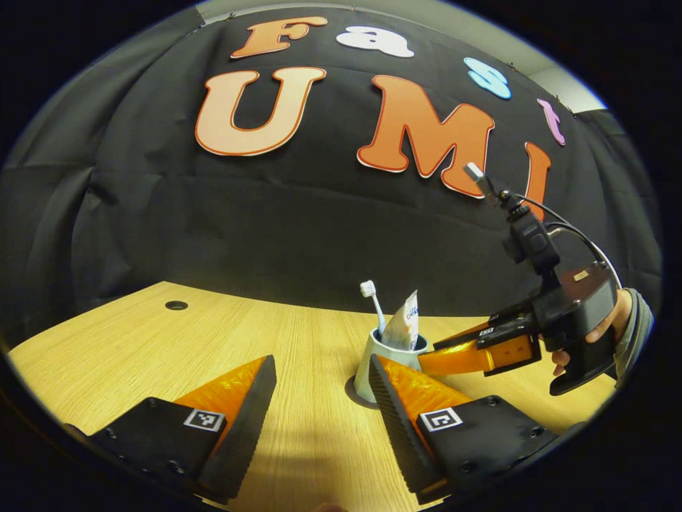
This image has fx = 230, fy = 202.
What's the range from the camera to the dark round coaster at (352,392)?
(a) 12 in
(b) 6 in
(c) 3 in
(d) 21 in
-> (a) 12 in
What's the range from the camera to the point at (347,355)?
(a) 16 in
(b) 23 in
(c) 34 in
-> (a) 16 in
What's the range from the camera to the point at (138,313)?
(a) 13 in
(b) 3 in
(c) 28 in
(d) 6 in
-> (a) 13 in
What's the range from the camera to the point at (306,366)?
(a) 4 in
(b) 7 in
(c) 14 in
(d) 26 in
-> (c) 14 in
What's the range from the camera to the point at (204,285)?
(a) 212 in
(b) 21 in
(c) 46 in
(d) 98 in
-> (b) 21 in
